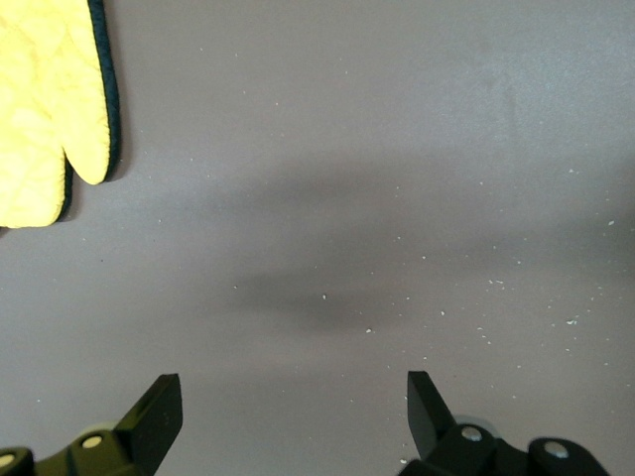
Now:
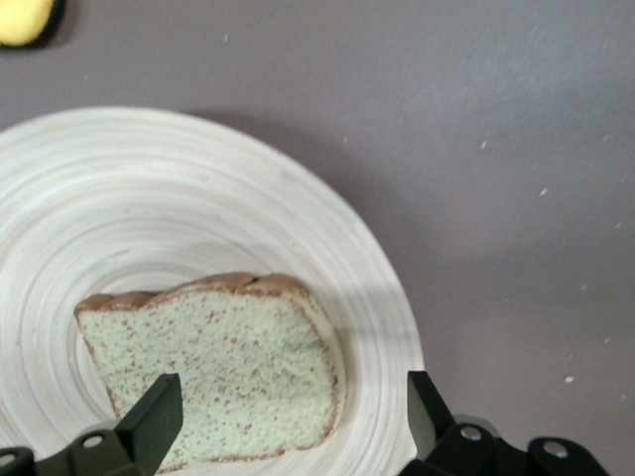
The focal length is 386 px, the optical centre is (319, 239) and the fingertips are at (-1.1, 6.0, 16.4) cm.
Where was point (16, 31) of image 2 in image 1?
[43, 221]
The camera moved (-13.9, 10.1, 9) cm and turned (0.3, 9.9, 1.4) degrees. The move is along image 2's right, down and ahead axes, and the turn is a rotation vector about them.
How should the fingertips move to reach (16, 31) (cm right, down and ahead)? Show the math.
Same point in image 1: (43, 221)
Lens distortion: small
Corrected for the turn = (43, 221) rotated by (-0.3, -9.9, -1.4) degrees = (-74, 229)
Shift in y = 229 - 31 = 198 px
Pixels from centre = 229 - 239 = -10 px
Depth = (focal length * move down - pixels from centre * move ahead) / shift = (386 * 10.1 - (-10) * 9) / 198 = (3898.6 - (-90)) / 198 = 3988.6 / 198 = 20.1 cm
Right of the camera: about -15.9 cm
Down from the camera: about -10.9 cm
Offset = (right, down, depth) - fingertips = (-15.9, -10.9, 20.1) - (-1.1, 6.0, 16.4) = (-14.8, -16.9, 3.7) cm
Between the fingers? no
